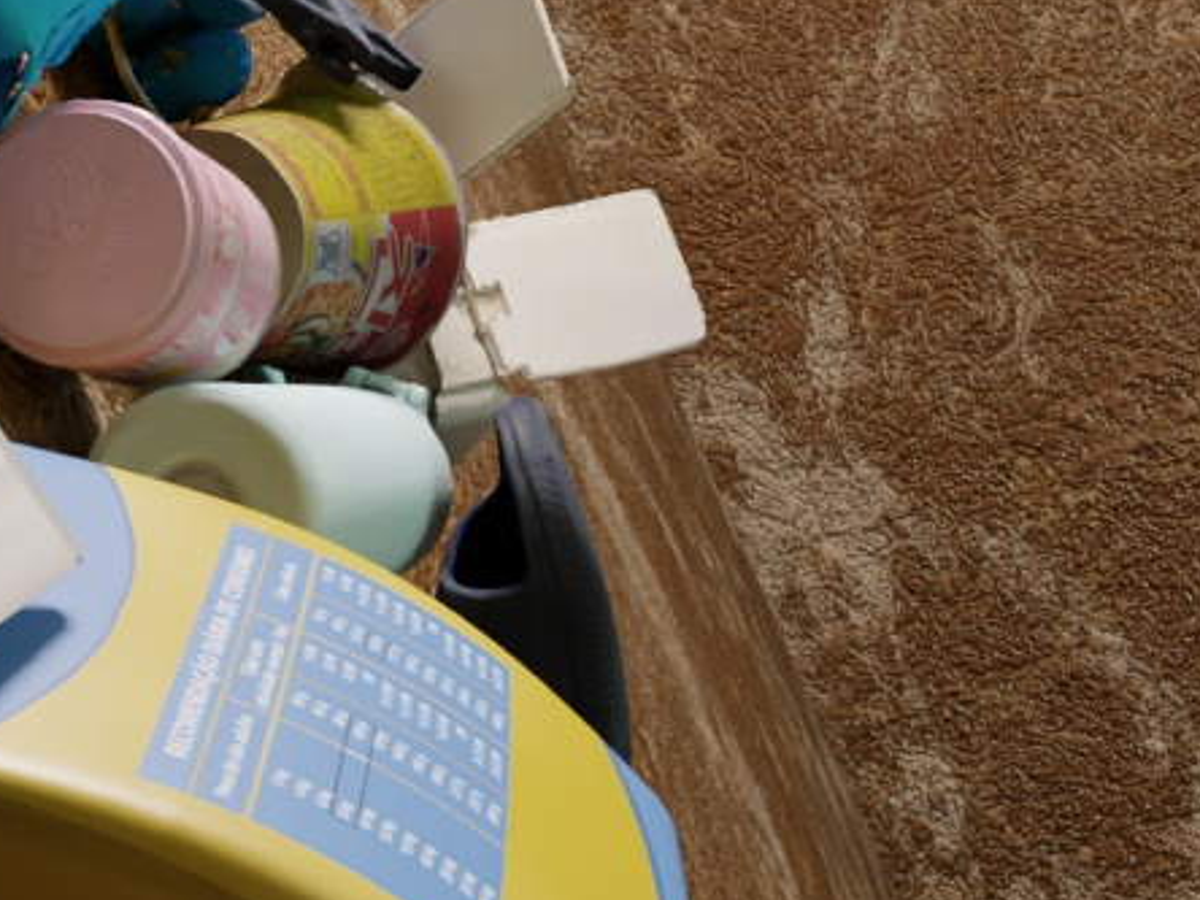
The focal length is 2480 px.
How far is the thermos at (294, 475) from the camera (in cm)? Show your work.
Edges: (127, 406), (446, 523)
Physical span across the view ≈ 9.8 cm
Span in pixels = sqrt((446 - 127)^2 + (523 - 406)^2) = 340 px
Distance from the camera = focal length * physical span / span in pixels = 2480 * 9.8 / 340 = 71.5 cm
